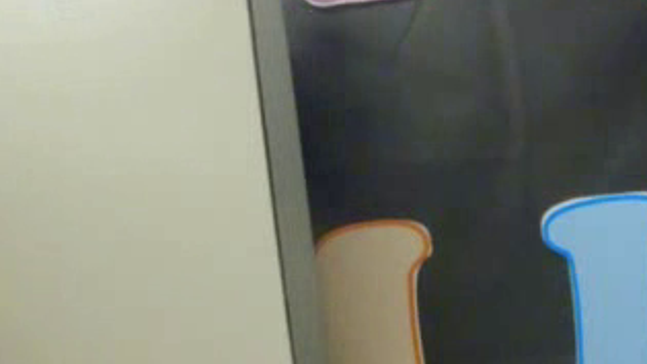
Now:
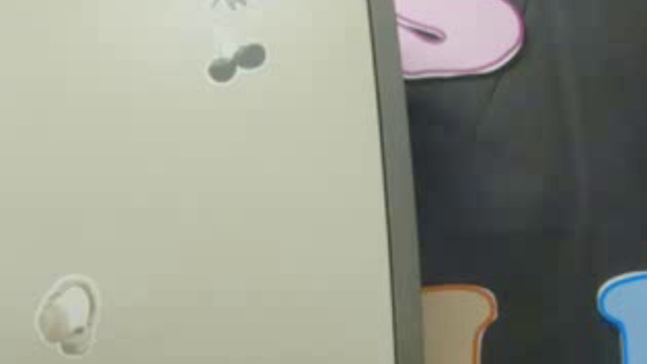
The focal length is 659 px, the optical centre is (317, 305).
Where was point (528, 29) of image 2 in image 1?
out of view
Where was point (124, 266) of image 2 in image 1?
out of view
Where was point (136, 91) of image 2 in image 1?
out of view
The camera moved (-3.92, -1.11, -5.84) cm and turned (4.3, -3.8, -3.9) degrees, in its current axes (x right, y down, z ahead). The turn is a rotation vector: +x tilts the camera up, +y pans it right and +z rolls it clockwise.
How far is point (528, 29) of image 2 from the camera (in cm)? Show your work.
In image 1: out of view, so can't triangulate
Depth ≈ 74.0 cm
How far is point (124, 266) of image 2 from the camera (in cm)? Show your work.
In image 1: out of view, so can't triangulate
Depth ≈ 37.1 cm
